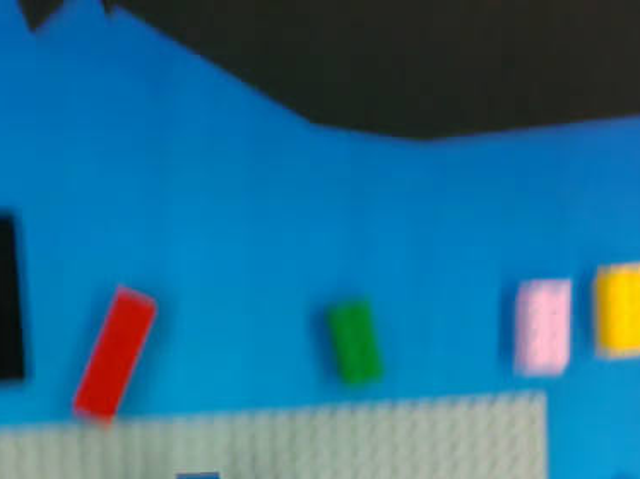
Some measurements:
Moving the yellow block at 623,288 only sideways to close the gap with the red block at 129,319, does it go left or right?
left
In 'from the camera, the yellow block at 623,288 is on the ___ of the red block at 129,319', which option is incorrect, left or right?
left
